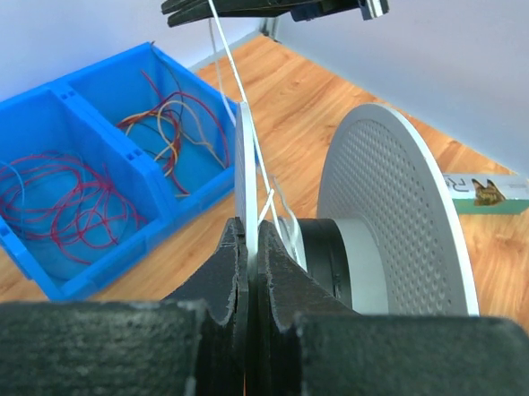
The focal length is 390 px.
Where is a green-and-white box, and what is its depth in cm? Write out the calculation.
Location: (487, 193)
Edges: (490, 174), (490, 213)
Size in the image = 213 - 174 = 39 px
Real size: about 6.0 cm
Depth = focal length * real size / size in the image = 390 * 6.0 / 39 = 60.0 cm
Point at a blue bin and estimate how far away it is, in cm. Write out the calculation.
Location: (59, 118)
Edges: (44, 84), (162, 240)
Size in the image = sqrt((162 - 44)^2 + (240 - 84)^2) = 196 px
Real size: about 24.9 cm
Depth = focal length * real size / size in the image = 390 * 24.9 / 196 = 49.5 cm
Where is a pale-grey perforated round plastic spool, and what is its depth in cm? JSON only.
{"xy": [384, 193], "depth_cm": 16.2}
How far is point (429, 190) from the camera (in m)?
0.13
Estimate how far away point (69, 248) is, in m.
0.47
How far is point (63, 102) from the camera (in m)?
0.48
